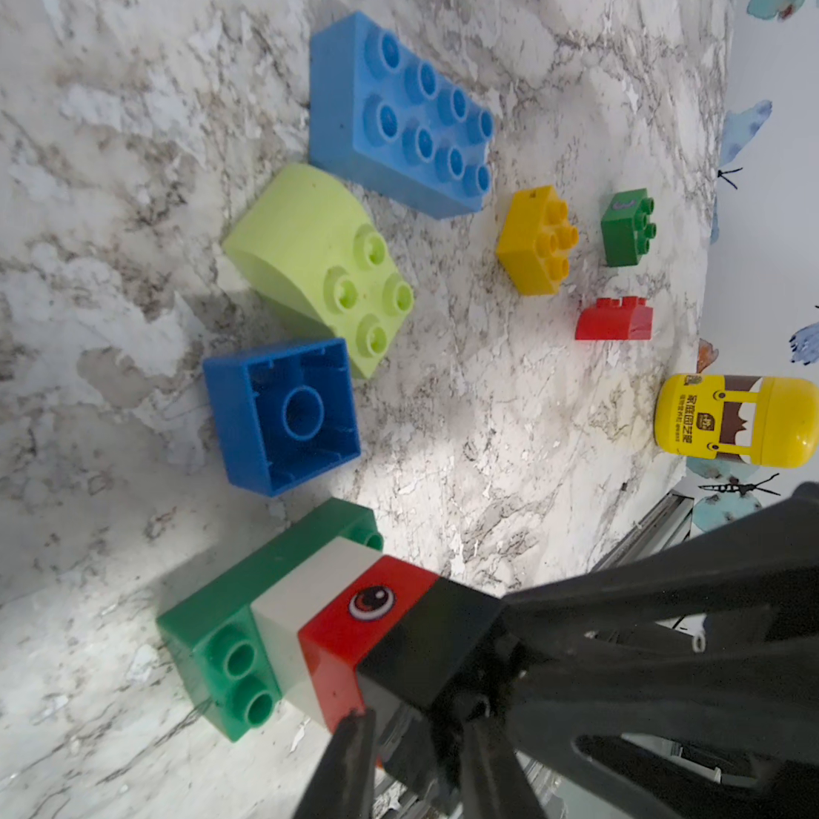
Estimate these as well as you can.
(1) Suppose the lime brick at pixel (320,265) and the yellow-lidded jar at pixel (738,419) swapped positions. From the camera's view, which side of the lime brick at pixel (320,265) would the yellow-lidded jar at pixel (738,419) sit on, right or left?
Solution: Left.
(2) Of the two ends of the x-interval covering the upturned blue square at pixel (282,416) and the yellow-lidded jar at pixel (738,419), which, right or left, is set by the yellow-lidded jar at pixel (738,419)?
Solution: Right.
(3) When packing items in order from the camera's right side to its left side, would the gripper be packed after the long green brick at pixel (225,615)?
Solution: No.
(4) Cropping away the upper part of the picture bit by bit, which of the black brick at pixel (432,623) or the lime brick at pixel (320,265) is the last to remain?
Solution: The black brick.
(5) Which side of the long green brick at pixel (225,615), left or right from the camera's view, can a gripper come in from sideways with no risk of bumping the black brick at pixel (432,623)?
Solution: Left.
